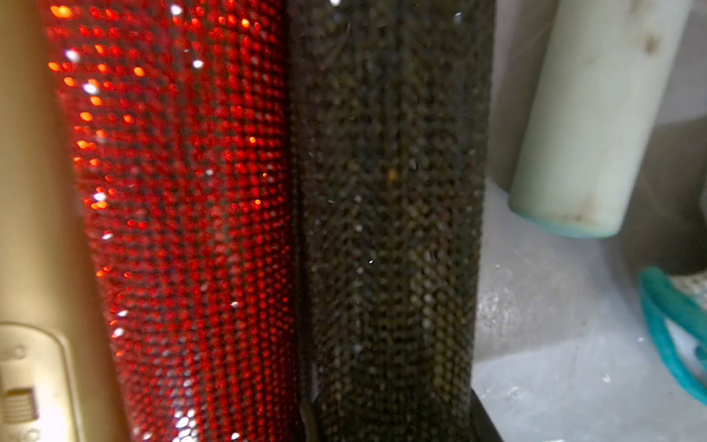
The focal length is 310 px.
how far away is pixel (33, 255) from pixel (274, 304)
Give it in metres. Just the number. 0.047
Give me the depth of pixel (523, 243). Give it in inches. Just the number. 3.4
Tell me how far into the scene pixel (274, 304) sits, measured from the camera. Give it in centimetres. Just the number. 7.0
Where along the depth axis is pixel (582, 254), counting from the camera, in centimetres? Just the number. 8.4
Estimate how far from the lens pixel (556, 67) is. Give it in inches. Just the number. 2.5
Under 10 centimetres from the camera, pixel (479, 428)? Yep
